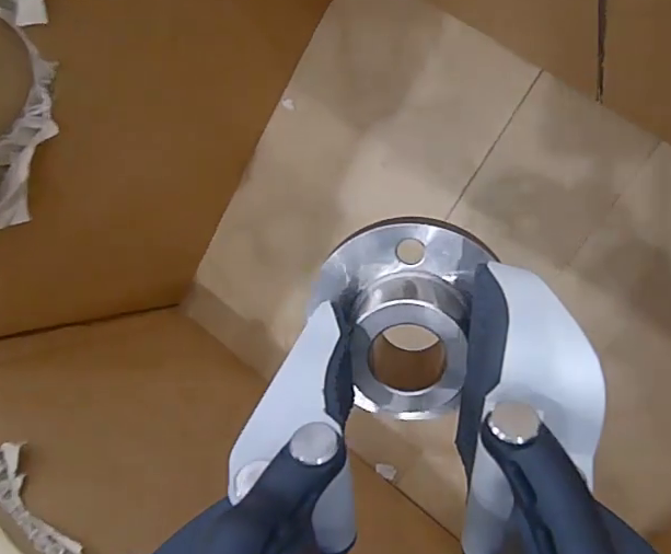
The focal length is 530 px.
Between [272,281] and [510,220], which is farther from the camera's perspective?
[272,281]

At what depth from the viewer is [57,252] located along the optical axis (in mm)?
250

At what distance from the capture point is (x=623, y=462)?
23.5 cm

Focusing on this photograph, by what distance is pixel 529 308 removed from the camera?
100 mm

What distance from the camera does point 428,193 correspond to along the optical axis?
0.880 ft

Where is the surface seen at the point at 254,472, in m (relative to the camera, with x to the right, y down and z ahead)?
(-0.013, 0.032, 0.090)

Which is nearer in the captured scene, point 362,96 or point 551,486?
point 551,486

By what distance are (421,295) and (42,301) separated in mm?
203

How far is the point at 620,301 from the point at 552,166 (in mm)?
71

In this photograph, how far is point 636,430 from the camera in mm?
231

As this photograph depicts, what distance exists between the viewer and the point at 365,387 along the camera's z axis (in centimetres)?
13.2

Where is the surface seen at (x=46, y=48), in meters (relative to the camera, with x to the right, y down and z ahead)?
(-0.094, -0.074, 0.188)

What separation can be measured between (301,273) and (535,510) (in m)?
0.250

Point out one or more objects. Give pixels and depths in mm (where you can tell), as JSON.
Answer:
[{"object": "shiny metal flange ring", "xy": [388, 261]}, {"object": "bare box floor", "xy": [575, 186], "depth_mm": 232}]

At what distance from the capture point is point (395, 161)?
275mm

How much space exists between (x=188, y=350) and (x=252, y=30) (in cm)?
17.5

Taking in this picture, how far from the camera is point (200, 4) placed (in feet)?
0.725

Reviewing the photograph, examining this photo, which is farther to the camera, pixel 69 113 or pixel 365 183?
pixel 365 183
